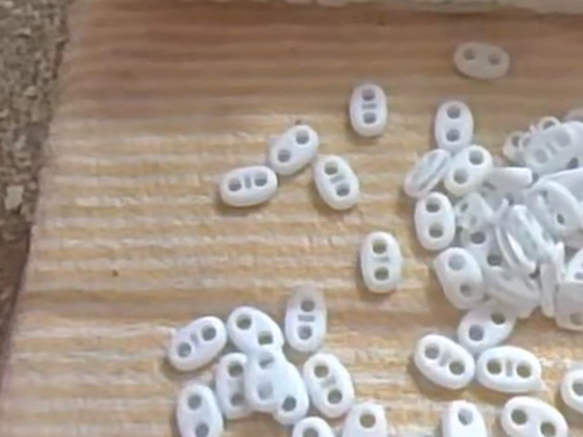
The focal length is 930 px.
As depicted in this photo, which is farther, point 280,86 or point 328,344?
point 280,86

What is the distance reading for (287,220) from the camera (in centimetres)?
36.7

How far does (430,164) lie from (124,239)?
0.399 feet

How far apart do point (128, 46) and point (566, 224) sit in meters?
0.196

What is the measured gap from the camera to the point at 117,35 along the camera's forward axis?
0.403 meters

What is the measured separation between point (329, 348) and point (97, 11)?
0.598 feet

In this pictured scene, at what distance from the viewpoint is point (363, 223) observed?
1.183 feet

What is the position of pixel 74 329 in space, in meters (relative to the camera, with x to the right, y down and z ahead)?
(-0.079, 0.040, 0.359)

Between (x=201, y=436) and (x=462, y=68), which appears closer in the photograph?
(x=201, y=436)

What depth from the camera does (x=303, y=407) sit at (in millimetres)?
335

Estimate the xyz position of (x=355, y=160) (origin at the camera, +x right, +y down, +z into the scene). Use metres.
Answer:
(0.025, -0.023, 0.369)

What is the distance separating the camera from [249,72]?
0.393 m

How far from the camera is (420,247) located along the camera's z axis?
1.160 feet

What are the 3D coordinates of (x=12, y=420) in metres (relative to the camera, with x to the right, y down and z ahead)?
(-0.098, 0.070, 0.352)

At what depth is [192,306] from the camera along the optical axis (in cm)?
35.7

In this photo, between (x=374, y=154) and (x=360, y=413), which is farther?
(x=374, y=154)

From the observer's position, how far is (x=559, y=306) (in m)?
0.335

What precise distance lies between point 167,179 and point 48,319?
0.224 feet

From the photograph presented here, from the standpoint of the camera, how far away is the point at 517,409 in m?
0.325

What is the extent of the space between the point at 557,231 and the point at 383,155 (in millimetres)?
75

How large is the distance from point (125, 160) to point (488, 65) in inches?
5.99
